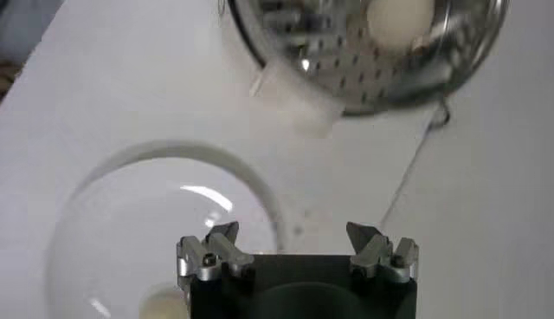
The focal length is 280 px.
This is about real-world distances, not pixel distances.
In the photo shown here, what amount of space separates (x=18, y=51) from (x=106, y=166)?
713 millimetres

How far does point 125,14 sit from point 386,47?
1.139 feet

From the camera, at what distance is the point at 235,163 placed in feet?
1.476

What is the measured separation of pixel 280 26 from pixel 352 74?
97 mm

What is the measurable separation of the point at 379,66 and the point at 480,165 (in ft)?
0.808

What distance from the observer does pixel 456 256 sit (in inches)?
15.51

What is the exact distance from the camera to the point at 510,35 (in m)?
0.514

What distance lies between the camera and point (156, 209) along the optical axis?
419mm

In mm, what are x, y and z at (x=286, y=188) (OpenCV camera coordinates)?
(10, 47, 479)

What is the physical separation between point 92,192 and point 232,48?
0.285 m

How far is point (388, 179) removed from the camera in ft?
1.760

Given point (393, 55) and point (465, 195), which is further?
point (465, 195)

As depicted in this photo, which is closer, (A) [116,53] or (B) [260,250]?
(A) [116,53]

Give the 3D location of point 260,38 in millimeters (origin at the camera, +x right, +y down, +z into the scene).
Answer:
(-17, -105, 243)

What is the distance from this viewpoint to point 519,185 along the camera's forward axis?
37.1 cm

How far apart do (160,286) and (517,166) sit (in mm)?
544

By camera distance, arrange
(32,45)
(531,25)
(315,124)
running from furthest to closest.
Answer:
(32,45) → (531,25) → (315,124)

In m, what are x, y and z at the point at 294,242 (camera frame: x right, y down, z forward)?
(0.025, 0.141, 0.493)

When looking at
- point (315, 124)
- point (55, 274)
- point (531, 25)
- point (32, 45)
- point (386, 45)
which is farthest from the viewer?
point (32, 45)

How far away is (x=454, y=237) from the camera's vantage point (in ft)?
1.339

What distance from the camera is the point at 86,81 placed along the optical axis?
0.381 metres

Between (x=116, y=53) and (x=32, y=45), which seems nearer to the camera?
(x=116, y=53)

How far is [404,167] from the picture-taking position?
545 mm
